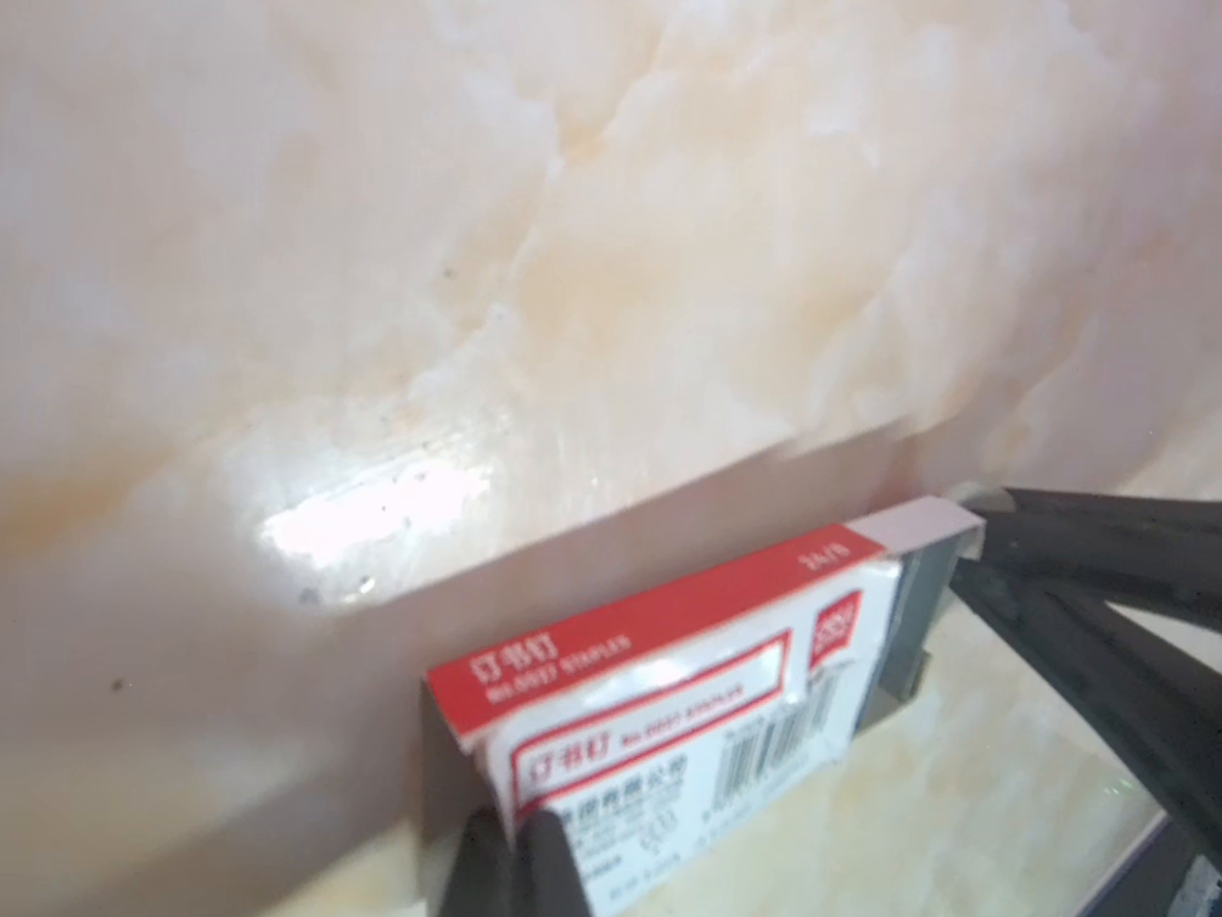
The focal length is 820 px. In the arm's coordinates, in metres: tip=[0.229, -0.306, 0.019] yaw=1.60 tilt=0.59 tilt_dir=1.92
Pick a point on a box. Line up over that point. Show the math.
Box: pixel (655, 714)
Where the gripper would land: (445, 784)
Offset right in the image: about 0.020 m
Offset up in the image: about 0.011 m
Image right, in the arm's axes = (cos(yaw), sin(yaw)) = (cos(1.60), sin(1.60)) = (-0.029, 1.000)
Image up, in the arm's axes = (-sin(yaw), cos(yaw)) = (-1.000, -0.029)
Move = offset right * image right + offset up * image up = 0.020 * (-0.029, 1.000) + 0.011 * (-1.000, -0.029) = (-0.012, 0.020) m
New position = tip + move = (0.229, -0.306) + (-0.012, 0.020) = (0.217, -0.286) m
Distance to move = sqrt((-0.012)^2 + 0.020^2) = 0.023 m
Lined up to begin with (within 0.02 m)? 0.023 >= 0.02, so no
